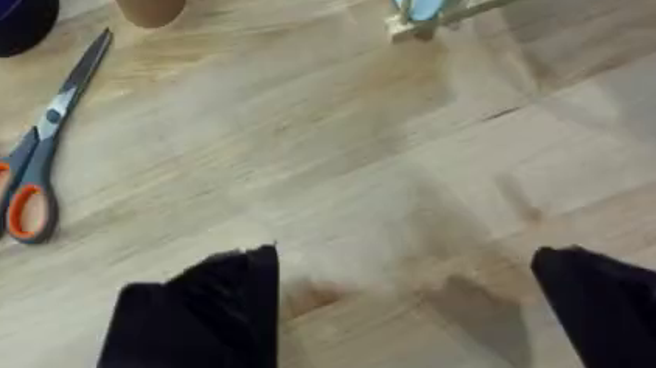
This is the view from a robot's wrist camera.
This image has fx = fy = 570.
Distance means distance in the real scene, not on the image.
Q1. need distance the spot at pixel (518, 334) to the spot at pixel (426, 348)
A1. 3 inches

Q2. depth from camera for the spot at pixel (386, 250)
A2. 17 inches

Q3. Now find how far the spot at pixel (498, 109) is from the spot at pixel (420, 218).
A3. 4 inches

Q4. Tell me how far into the scene the spot at pixel (498, 109) sits, measured from the camera.
A4. 18 inches

Q5. What's the distance between the spot at pixel (375, 359) and the spot at pixel (89, 320)?
A5. 9 inches

